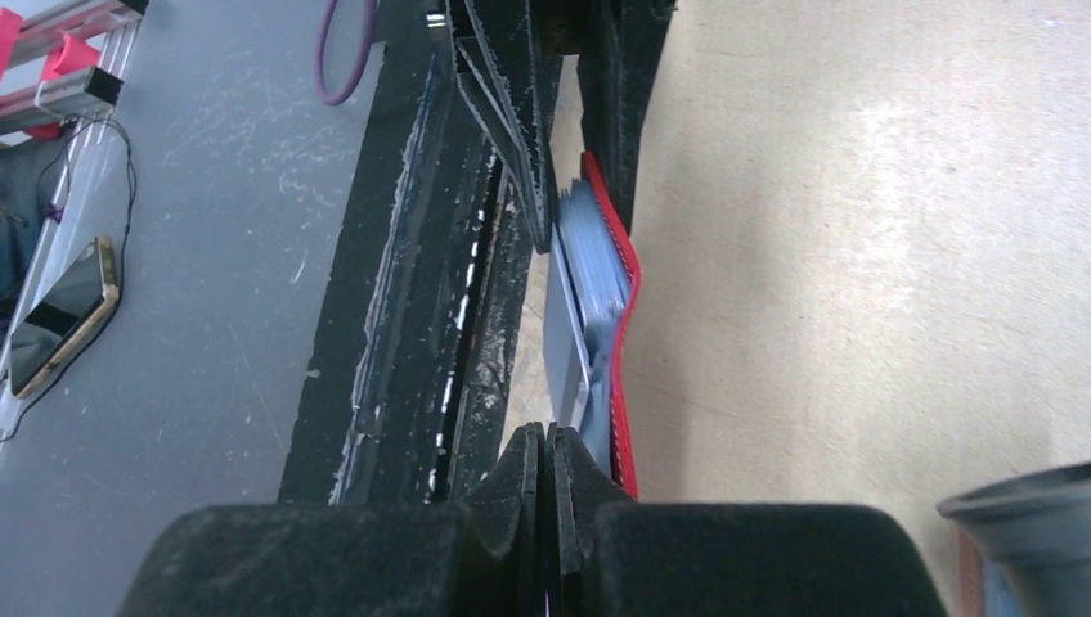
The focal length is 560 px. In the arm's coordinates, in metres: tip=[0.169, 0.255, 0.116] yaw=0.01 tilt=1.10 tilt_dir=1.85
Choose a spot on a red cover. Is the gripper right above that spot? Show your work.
Red cover: pixel (592, 174)
Spot straight below the gripper: (668, 463)
Offset right in the picture ≈ 0.004 m
Offset up in the picture ≈ 0.096 m
Picture right, in the arm's axes = (cos(yaw), sin(yaw)) = (cos(0.01), sin(0.01)) = (1.000, 0.010)
Picture up, in the arm's axes = (-sin(yaw), cos(yaw)) = (-0.010, 1.000)
Move = offset right × picture right + offset up × picture up = 0.004 × (1.000, 0.010) + 0.096 × (-0.010, 1.000) = (0.003, 0.096) m
Goal = tip + move = (0.169, 0.255) + (0.003, 0.096) = (0.172, 0.351) m
Distance to move = √(0.003² + 0.096²) = 0.096 m
Lined up (within 0.02 m)? 0.096 ≥ 0.02, so no
